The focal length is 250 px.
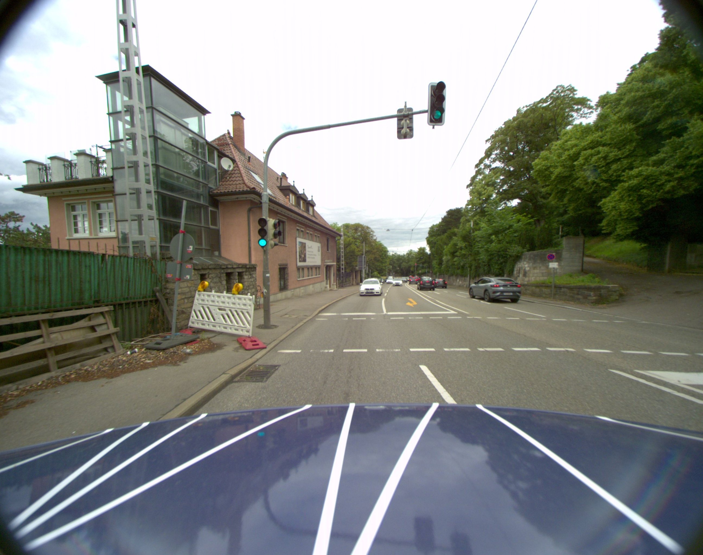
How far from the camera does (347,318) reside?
10.4 meters

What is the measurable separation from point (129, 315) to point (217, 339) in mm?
1854

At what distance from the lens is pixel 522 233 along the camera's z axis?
68.3 ft

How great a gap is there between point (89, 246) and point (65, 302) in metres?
10.3

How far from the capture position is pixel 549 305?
13875mm

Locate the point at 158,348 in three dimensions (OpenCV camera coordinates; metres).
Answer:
(-3.73, 1.31, 4.73)

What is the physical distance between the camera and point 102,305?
453 centimetres

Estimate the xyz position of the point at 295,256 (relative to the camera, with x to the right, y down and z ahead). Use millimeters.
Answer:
(-4102, -1704, 17560)

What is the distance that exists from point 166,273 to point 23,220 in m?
32.8

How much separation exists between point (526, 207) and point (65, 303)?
4640 cm

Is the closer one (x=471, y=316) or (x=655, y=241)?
(x=471, y=316)

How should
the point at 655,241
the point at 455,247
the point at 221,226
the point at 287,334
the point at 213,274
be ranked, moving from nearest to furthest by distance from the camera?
1. the point at 287,334
2. the point at 213,274
3. the point at 221,226
4. the point at 655,241
5. the point at 455,247

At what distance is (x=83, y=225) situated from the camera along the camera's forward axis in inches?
443

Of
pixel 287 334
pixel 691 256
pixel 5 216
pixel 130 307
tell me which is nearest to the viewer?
pixel 130 307

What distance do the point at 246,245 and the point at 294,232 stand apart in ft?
18.0

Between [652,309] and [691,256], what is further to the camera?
[691,256]

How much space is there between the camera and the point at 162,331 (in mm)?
5842

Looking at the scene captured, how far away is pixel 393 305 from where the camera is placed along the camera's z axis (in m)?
14.2

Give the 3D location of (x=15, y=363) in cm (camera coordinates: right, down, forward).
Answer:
(-430, 106, 315)

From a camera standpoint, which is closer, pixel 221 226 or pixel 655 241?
pixel 221 226

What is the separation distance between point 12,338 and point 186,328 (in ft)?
10.5

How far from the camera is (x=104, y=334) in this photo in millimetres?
4384

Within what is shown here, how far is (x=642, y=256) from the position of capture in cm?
2044
